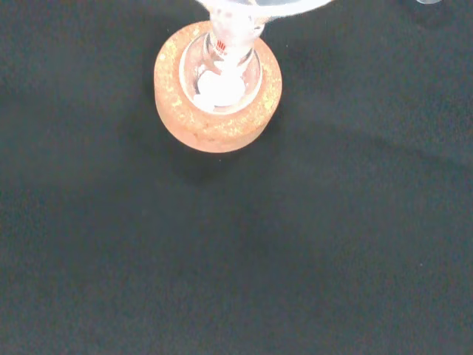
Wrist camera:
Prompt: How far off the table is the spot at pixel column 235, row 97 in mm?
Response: 32 millimeters

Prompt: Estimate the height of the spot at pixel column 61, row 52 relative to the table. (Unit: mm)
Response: 0 millimeters

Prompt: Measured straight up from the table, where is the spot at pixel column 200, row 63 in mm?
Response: 44 millimeters

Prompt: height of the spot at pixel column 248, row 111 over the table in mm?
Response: 29 millimeters

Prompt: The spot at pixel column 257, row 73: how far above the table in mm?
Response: 36 millimeters

